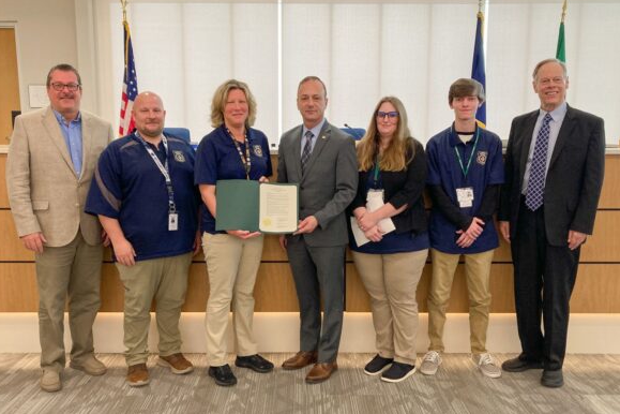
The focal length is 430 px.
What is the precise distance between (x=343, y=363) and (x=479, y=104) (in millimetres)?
1731

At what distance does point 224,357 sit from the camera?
2.44 meters

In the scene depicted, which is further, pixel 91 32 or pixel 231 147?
pixel 91 32

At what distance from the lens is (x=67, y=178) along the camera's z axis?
231cm

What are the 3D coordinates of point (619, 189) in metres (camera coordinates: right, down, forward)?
(1.91, -0.11, 2.66)

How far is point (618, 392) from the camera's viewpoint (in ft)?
7.69

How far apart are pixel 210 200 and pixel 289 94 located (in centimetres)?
366

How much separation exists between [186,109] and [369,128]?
156 inches

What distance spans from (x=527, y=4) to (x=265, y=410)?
5.73m

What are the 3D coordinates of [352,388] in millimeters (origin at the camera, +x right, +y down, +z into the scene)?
(235, 996, 2371)

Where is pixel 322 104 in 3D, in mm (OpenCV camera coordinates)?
(70, -556, 2337)

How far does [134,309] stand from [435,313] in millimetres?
1744

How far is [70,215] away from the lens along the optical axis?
2.32m

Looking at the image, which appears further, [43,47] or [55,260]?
[43,47]

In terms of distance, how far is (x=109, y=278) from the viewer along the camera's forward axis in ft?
9.01

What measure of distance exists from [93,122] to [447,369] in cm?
252

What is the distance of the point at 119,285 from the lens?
109 inches

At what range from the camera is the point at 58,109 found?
233 cm

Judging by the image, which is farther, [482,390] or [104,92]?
[104,92]

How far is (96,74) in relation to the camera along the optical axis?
5.50 metres

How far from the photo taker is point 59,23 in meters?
5.45
